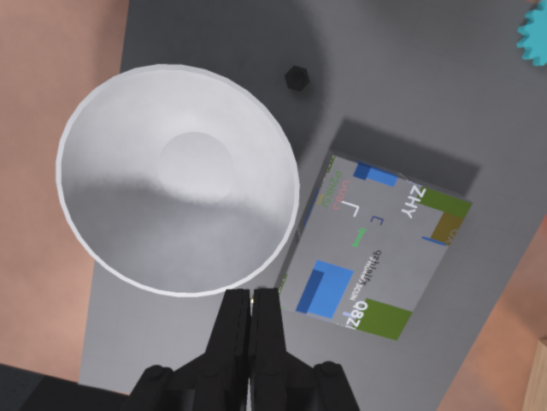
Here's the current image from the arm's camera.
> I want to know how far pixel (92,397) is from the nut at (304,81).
Somewhere around 65.2 centimetres.
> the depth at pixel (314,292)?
The camera is 30.2 centimetres from pixel (314,292).
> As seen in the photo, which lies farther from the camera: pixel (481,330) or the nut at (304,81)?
Pixel (481,330).
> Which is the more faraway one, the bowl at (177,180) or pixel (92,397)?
I think pixel (92,397).
